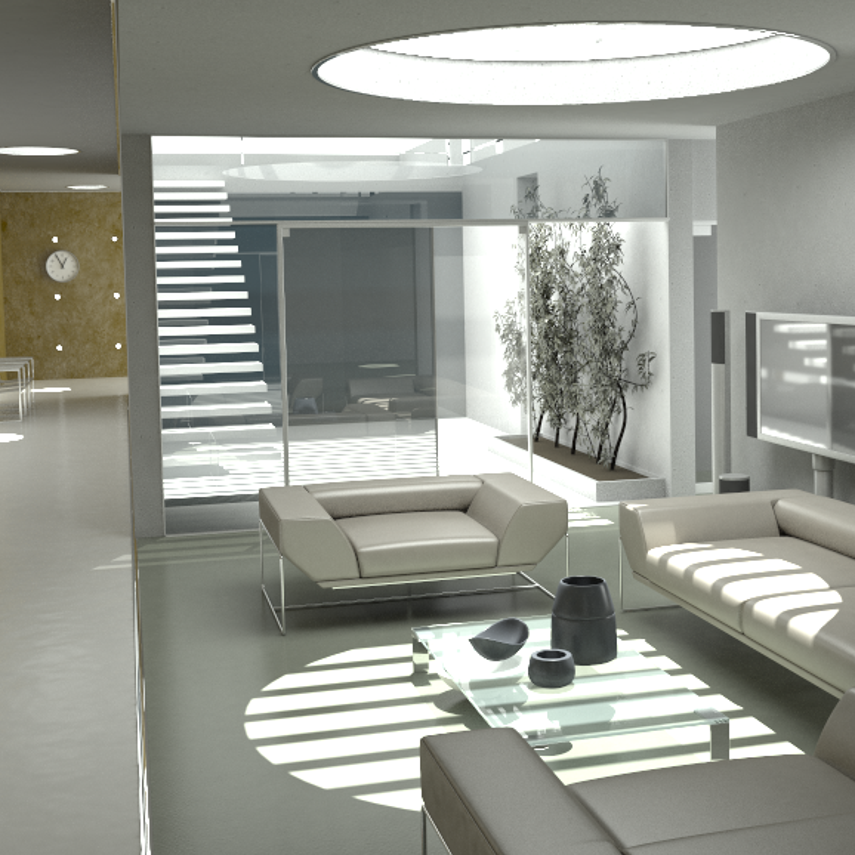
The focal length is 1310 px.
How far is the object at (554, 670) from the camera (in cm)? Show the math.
Opposite edges: (528, 668), (575, 668)
True size ≈ 17.7 cm
Size in the image = 575 - 528 = 47 px
Depth = focal length * true size / size in the image = 1310 * 17.7 / 47 = 493.3 cm
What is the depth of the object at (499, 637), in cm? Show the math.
Opposite edges: (478, 654), (526, 624)
True size ≈ 22.4 cm
Size in the image = sqrt((526 - 478)^2 + (654 - 624)^2) = 57 px
Depth = focal length * true size / size in the image = 1310 * 22.4 / 57 = 514.8 cm
